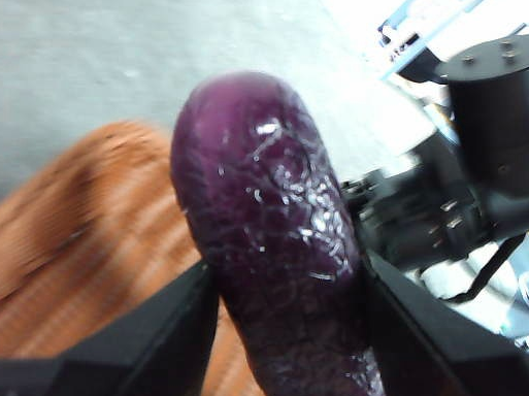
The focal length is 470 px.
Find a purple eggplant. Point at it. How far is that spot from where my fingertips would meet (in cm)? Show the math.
Where the fingertips would meet: pixel (291, 266), depth ≈ 13.3 cm
Purple eggplant: pixel (255, 180), depth ≈ 10.5 cm
Ahead = object depth − fingertip depth = 10.5 − 13.3 = -2.8 cm
Right of the fingertips ≈ -0.8 cm
Down from the fingertips ≈ -2.5 cm
Total distance = √(ahead² + right² + down²) = √((-2.8)² + (-0.8)² + (-2.5)²) = 3.8 cm
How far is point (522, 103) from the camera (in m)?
0.24
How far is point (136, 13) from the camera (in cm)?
56.8
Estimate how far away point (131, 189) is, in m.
0.36
